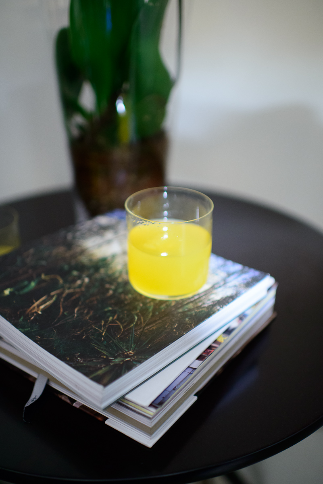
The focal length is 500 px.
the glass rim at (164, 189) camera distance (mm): 505
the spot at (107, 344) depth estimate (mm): 404
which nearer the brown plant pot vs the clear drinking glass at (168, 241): clear drinking glass
